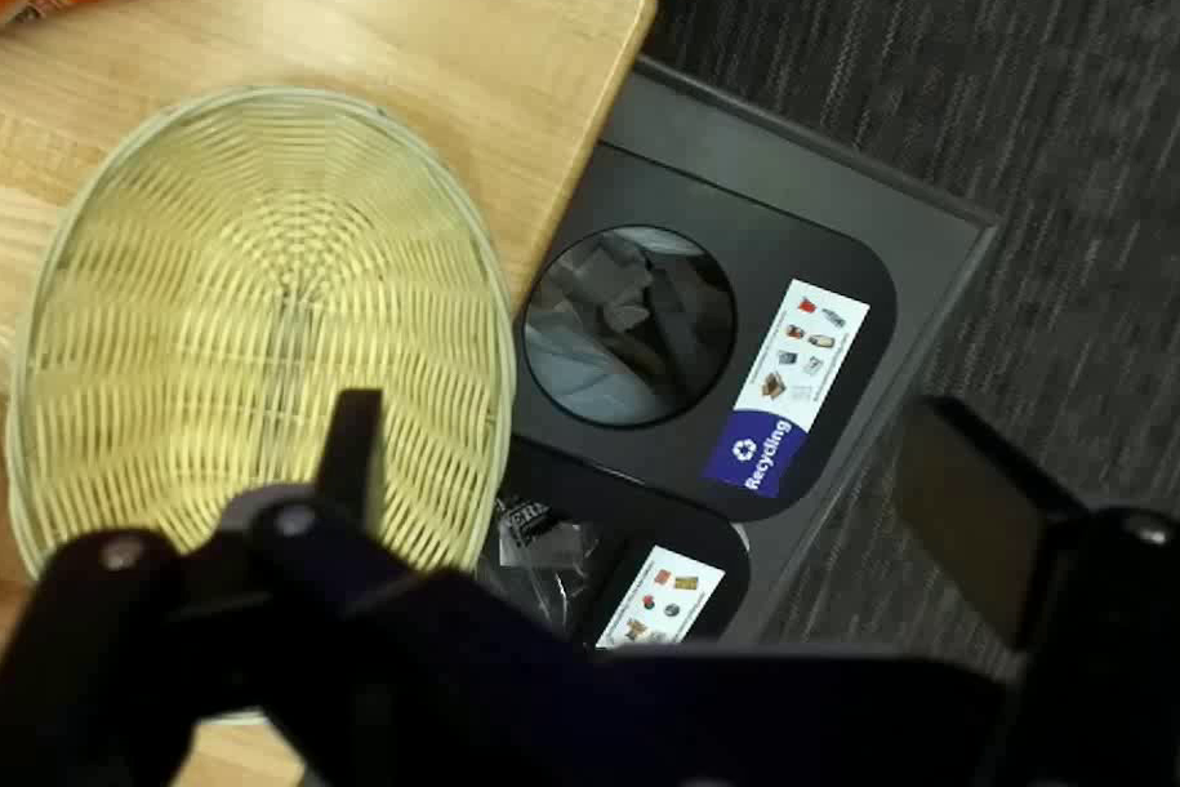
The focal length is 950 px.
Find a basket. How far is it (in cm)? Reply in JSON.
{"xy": [271, 275], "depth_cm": 35.2}
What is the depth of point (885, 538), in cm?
149.9
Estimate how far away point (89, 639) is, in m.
0.092
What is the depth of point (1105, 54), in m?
1.291
